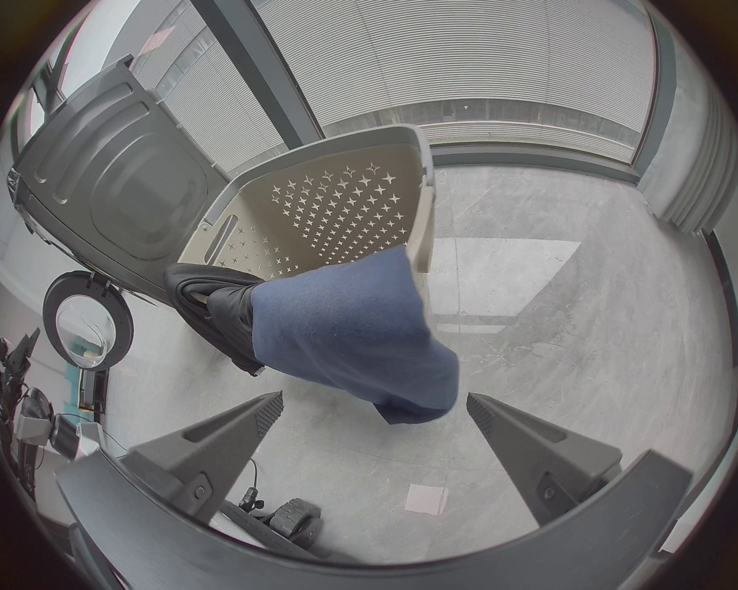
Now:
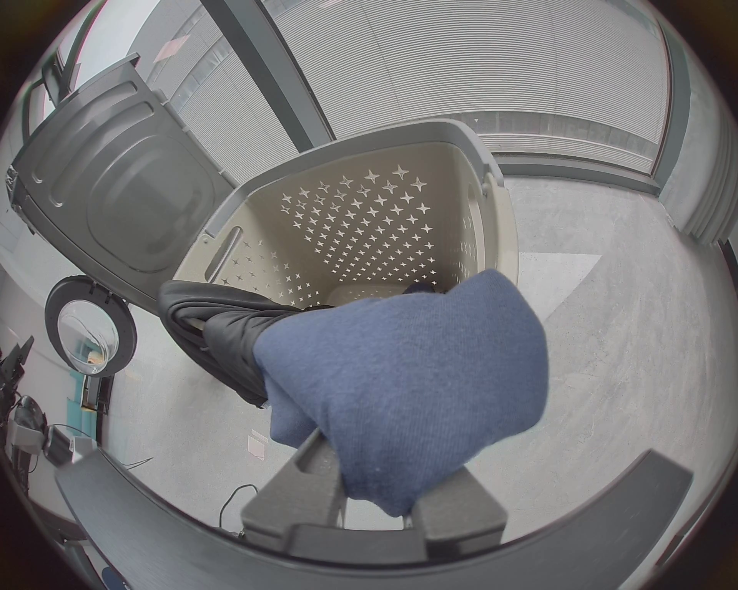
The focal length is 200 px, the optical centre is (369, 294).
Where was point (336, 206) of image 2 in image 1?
[319, 197]
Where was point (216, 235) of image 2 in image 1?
[214, 223]
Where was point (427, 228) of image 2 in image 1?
[399, 216]
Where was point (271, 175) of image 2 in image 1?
[262, 169]
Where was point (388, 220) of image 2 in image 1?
[365, 209]
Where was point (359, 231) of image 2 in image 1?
[340, 218]
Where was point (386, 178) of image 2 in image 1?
[361, 173]
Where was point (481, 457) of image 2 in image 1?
[455, 417]
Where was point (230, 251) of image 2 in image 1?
[226, 237]
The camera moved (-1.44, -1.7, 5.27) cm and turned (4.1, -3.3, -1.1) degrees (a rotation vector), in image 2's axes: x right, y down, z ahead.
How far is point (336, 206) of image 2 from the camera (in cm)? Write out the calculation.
In image 1: (319, 197)
Lens distortion: too large to triangulate
Depth ≈ 30.9 cm
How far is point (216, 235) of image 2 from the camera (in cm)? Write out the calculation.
In image 1: (214, 223)
Lens distortion: too large to triangulate
Depth ≈ 27.6 cm
